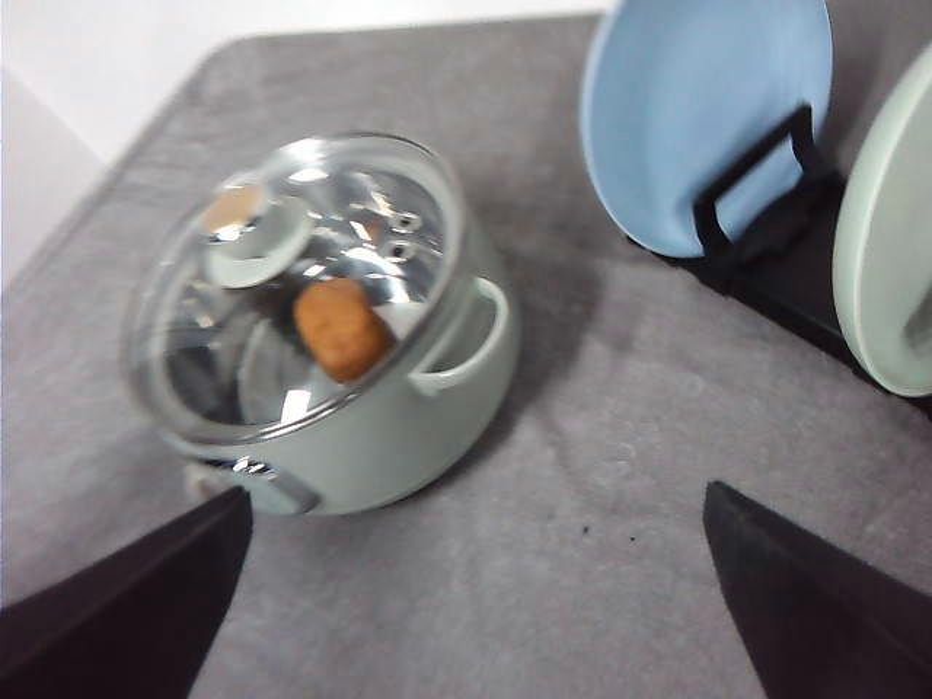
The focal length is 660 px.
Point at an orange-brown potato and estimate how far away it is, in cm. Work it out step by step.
Location: (347, 338)
Edge pixels: (307, 348), (370, 308)
Size in the image = √((370 − 307)² + (348 − 308)²) = 75 px
Actual size ≈ 4.9 cm
Depth = focal length × actual size / size in the image = 660 × 4.9 / 75 = 43.1 cm
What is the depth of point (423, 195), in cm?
43.0
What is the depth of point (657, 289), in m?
0.484
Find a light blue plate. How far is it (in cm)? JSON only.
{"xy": [690, 79], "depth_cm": 43.6}
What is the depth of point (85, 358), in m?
0.671
